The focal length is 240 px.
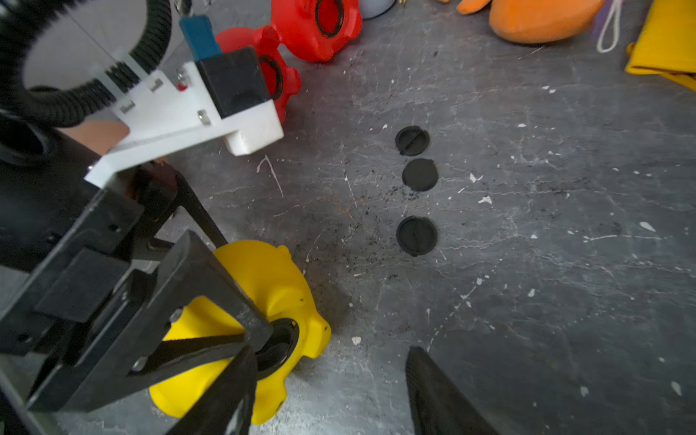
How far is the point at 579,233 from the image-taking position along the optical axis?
0.204 m

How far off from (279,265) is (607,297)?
24.7 cm

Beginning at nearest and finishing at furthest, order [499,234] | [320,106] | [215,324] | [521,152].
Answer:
[215,324] → [499,234] → [521,152] → [320,106]

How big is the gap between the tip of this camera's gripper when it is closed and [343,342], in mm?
128

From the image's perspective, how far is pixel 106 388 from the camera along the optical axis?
0.092 metres

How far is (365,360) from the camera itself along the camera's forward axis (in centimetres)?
20.3

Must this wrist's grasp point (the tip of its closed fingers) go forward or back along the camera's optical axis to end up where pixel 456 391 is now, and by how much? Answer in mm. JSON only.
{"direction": "back", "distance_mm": 28}

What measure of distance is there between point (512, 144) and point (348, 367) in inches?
10.07

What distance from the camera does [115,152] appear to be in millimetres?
104

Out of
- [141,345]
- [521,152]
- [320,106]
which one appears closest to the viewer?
[141,345]

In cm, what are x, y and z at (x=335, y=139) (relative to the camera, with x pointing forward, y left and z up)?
(30.2, 0.0, 9.1)

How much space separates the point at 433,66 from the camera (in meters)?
0.312

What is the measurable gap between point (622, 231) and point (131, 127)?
0.337 metres

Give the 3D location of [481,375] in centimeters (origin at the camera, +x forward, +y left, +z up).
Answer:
(18.2, -11.0, -11.0)

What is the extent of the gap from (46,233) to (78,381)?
0.054 m

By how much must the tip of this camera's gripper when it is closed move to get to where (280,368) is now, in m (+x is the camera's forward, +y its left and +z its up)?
(0.063, 0.036, -0.041)

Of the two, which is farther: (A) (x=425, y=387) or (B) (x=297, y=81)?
(B) (x=297, y=81)

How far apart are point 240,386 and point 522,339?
8.07 inches

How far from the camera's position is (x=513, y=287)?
19.9 cm

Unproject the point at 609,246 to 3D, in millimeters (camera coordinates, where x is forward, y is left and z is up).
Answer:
(196, -220, -21)

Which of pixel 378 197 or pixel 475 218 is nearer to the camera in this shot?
pixel 475 218

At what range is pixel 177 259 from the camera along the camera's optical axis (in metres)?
0.098

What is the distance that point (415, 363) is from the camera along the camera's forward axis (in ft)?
0.268

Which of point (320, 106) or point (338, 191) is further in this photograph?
point (320, 106)

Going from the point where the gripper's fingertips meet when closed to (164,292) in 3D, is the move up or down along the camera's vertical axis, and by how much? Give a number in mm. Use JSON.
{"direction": "up", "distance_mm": 24}

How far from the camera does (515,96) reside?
0.268m
